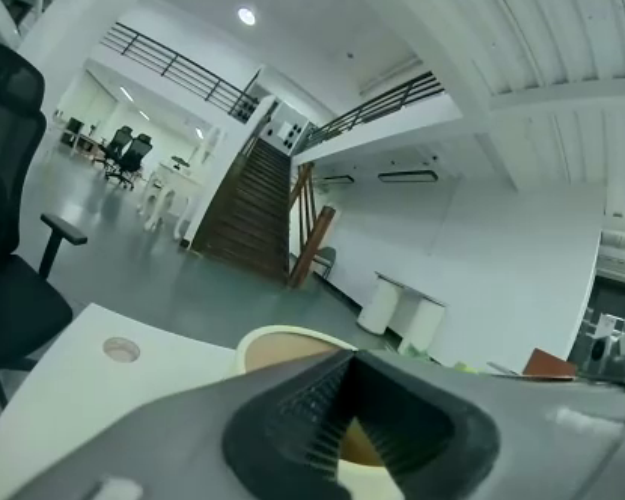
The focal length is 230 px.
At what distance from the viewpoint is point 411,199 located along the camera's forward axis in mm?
3228

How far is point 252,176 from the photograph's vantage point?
4017 mm

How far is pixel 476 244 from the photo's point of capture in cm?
220.8

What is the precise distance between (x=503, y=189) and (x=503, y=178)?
15.4cm

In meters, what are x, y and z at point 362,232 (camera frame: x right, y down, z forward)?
(0.862, -0.300, 3.876)

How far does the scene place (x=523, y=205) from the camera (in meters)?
1.856

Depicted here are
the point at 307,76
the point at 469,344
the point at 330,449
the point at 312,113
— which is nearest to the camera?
the point at 330,449

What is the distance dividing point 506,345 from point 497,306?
40.7 cm

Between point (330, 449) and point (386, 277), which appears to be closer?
point (330, 449)

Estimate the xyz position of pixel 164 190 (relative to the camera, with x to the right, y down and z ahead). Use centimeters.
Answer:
(-178.0, -68.4, 249.3)

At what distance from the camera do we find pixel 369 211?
12.806 feet

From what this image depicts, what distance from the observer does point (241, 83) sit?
4692 millimetres

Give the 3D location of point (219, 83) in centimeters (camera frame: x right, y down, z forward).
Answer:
(-223.5, -370.6, 434.3)

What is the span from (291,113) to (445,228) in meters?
4.989

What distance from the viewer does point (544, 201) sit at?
5.439 feet

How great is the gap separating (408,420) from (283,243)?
3497 millimetres

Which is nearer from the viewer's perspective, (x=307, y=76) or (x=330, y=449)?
(x=330, y=449)

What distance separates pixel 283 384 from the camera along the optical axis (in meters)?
0.074

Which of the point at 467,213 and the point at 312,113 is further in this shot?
the point at 312,113

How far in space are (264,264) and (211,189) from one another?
1.171m

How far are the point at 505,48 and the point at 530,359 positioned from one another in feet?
8.045

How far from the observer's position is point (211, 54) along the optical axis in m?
4.054

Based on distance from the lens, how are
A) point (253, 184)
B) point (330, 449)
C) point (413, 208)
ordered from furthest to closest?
1. point (253, 184)
2. point (413, 208)
3. point (330, 449)
